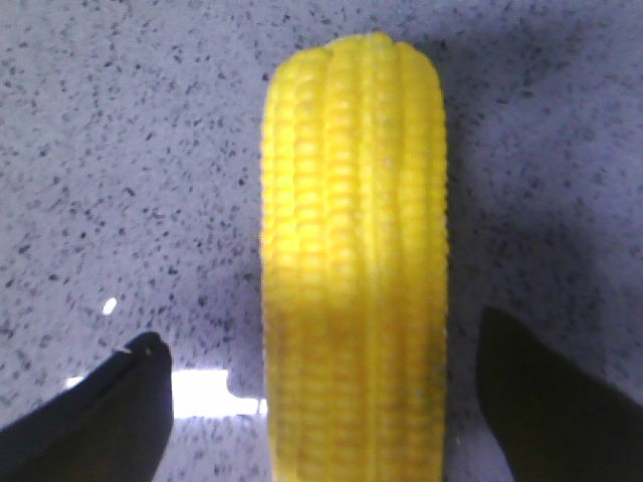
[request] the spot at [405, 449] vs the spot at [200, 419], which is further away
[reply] The spot at [200, 419].
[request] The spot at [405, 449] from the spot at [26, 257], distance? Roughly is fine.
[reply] 14cm.
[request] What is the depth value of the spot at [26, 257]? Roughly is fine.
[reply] 17cm.
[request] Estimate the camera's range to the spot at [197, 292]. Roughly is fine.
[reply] 16cm.
